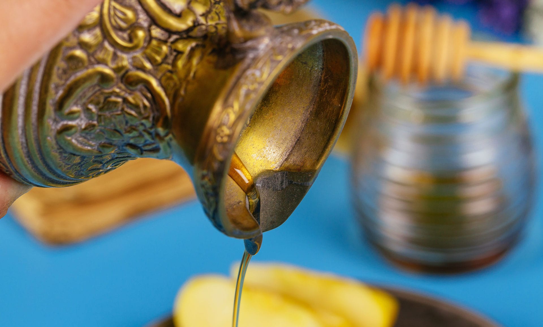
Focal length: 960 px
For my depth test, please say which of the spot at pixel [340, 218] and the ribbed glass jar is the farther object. the spot at pixel [340, 218]
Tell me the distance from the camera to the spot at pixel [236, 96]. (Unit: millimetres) approximately 248 mm
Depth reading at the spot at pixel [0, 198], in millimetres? approximately 278 mm
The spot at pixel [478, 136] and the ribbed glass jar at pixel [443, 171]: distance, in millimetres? approximately 20 mm
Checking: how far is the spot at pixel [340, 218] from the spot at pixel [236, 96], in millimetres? approximately 228 mm
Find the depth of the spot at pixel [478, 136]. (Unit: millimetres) approximately 402 mm
